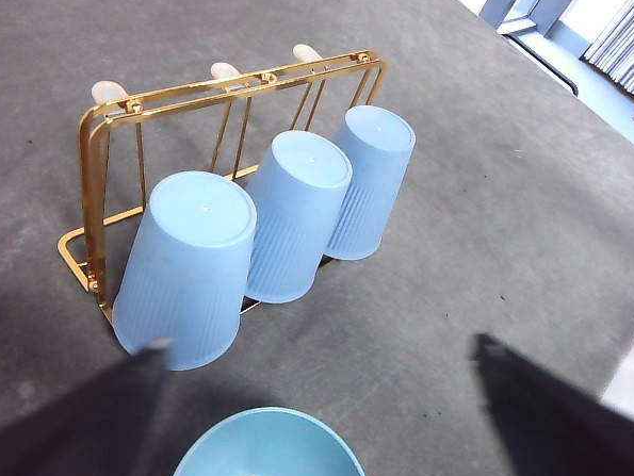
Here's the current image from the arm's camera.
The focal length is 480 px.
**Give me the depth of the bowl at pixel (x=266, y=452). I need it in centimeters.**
About 31.8 centimeters

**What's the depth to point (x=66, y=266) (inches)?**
About 14.7 inches

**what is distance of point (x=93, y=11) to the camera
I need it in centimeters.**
About 56.5 centimeters

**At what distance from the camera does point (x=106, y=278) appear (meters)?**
About 0.377 meters

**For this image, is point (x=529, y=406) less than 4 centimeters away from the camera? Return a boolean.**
False

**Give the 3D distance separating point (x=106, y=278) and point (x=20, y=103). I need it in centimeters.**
About 20.6 centimeters

